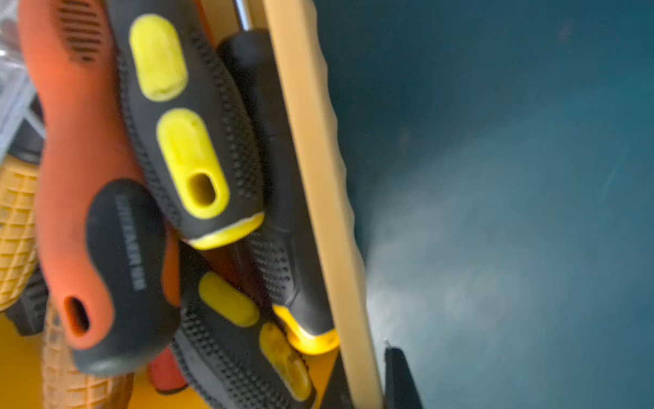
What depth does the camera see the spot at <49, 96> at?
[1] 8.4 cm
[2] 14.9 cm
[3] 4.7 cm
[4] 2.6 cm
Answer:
[1] 8.4 cm
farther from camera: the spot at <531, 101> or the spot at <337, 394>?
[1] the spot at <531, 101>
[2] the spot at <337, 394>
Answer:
[1] the spot at <531, 101>
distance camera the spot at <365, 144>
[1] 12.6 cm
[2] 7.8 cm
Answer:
[1] 12.6 cm
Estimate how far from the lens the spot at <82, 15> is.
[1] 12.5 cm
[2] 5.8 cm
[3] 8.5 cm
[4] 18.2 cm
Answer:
[3] 8.5 cm
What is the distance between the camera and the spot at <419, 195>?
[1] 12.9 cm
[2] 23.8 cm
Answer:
[1] 12.9 cm
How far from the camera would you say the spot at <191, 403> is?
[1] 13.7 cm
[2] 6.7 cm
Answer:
[1] 13.7 cm
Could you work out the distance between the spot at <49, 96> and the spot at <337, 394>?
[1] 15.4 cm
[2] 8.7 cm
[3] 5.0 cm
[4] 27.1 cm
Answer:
[2] 8.7 cm
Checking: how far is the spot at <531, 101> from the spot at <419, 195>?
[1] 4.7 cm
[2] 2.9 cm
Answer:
[1] 4.7 cm
